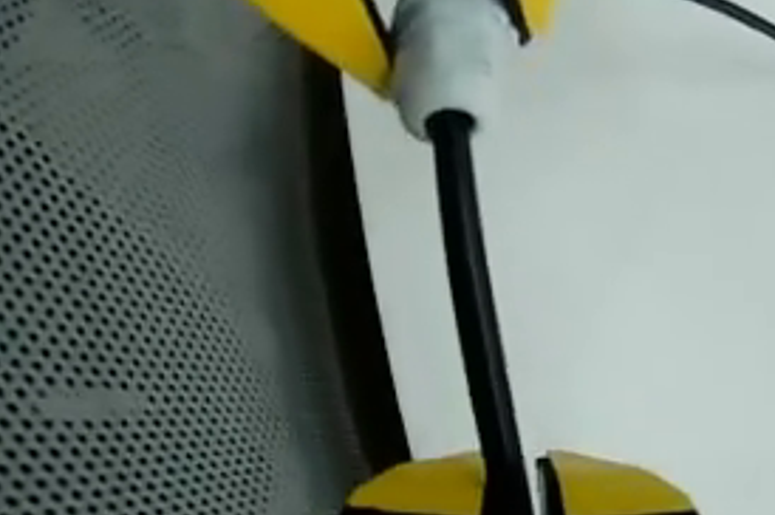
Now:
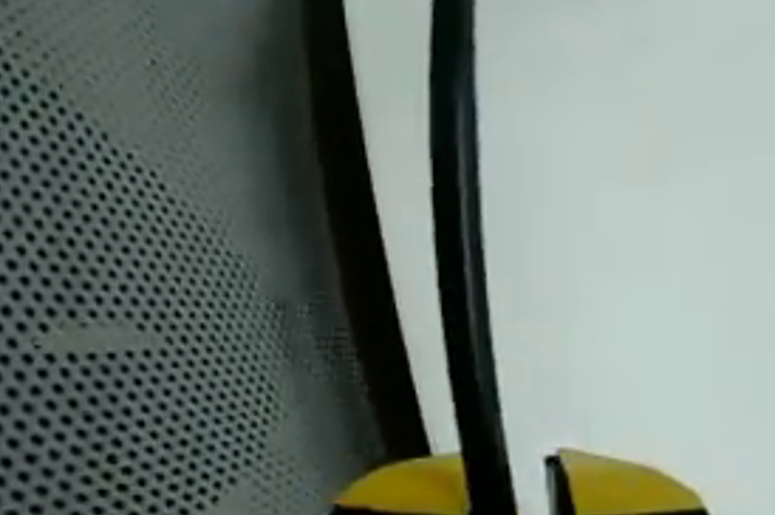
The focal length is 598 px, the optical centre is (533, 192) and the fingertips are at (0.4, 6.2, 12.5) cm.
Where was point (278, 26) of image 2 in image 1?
[276, 100]
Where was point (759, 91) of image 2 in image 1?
[737, 180]
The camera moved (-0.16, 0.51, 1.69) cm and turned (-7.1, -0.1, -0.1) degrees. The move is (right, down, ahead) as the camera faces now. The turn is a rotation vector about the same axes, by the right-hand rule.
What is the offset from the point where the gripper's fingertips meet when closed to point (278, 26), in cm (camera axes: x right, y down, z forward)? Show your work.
Match in image 1: (276, 100)
Lens distortion: too large to triangulate
Estimated depth ≈ 19.4 cm
Right of the camera ≈ -9.1 cm
Down from the camera ≈ -5.9 cm
Offset = (right, down, depth) − fingertips = (-9.1, -5.9, 19.4) − (0.4, 6.2, 12.5) = (-9.5, -12.1, 6.9) cm
Between the fingers? no
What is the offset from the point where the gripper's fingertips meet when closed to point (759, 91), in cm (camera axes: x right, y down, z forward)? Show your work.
Match in image 1: (737, 180)
Lens distortion: too large to triangulate
Estimated depth ≈ 21.7 cm
Right of the camera ≈ 8.7 cm
Down from the camera ≈ -3.9 cm
Offset = (right, down, depth) − fingertips = (8.7, -3.9, 21.7) − (0.4, 6.2, 12.5) = (8.3, -10.1, 9.2) cm
Between the fingers? no
